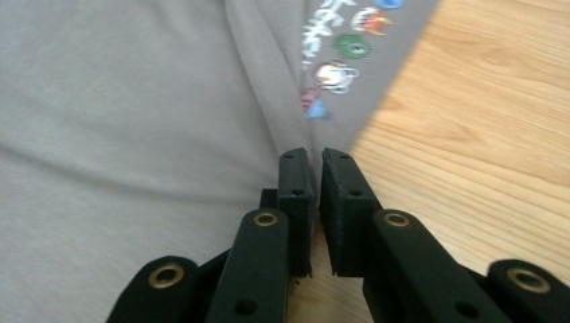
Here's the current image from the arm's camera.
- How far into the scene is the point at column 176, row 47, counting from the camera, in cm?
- 15.5 cm
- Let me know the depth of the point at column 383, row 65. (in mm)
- 142 mm
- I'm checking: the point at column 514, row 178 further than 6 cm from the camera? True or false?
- true
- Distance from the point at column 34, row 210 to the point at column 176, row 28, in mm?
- 112 mm
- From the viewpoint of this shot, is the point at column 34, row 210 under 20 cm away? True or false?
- true
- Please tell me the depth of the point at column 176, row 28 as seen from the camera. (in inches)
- 6.4 in
